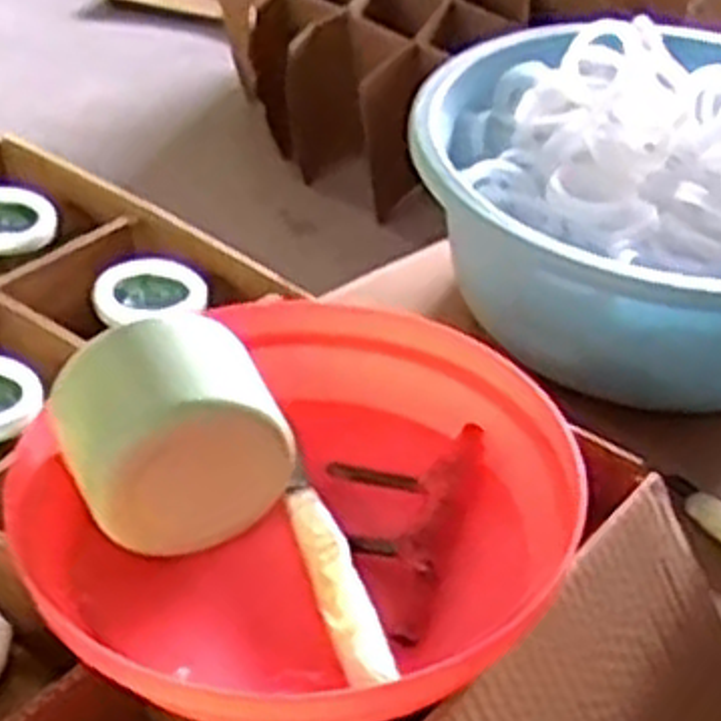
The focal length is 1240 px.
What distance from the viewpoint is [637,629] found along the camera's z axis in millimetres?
570

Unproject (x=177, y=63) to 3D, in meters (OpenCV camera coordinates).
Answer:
(-0.276, -0.451, 2.013)

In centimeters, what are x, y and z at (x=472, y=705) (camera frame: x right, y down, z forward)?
(4.5, 14.0, 48.7)

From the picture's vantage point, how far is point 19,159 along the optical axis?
819mm

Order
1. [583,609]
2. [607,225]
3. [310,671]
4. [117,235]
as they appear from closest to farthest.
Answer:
1. [310,671]
2. [583,609]
3. [117,235]
4. [607,225]

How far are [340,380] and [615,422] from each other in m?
0.352

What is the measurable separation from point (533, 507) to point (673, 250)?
1.227 feet

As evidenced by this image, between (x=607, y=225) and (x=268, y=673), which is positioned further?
(x=607, y=225)

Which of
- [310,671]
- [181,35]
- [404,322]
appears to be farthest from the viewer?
[181,35]

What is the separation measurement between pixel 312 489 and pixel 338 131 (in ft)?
4.075

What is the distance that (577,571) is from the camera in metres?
0.545

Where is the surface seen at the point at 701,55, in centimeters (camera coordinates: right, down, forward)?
(32.1, -28.4, 117.7)

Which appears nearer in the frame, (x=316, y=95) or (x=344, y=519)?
(x=344, y=519)

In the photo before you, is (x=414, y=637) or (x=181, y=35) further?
(x=181, y=35)

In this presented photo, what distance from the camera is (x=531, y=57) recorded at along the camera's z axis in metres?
1.036

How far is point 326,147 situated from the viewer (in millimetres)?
1750

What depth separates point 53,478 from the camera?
1.706 feet

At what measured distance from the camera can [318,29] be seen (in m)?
1.751

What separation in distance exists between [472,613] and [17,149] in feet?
1.523

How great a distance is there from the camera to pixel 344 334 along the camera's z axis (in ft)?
1.987

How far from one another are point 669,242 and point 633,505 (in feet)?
1.124

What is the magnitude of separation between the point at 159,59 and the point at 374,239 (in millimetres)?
585

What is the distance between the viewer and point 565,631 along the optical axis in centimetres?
53.2
